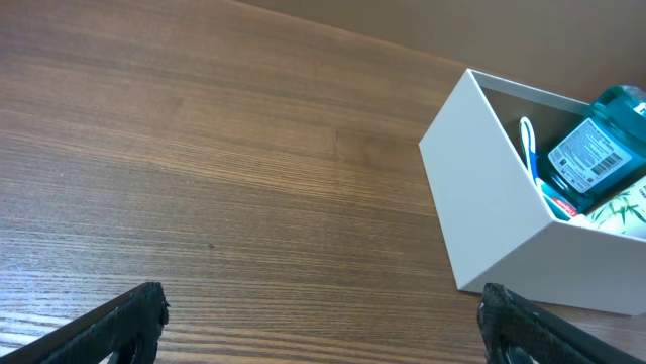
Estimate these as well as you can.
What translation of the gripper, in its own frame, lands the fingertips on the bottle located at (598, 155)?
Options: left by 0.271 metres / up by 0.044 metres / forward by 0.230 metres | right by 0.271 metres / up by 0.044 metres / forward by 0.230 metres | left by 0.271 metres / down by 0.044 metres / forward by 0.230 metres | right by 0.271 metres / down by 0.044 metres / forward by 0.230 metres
right by 0.271 metres / down by 0.044 metres / forward by 0.230 metres
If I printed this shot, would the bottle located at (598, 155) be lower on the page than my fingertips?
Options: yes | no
no
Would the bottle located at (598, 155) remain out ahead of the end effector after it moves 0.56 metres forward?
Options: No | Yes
No
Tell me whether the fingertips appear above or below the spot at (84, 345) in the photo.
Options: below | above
above
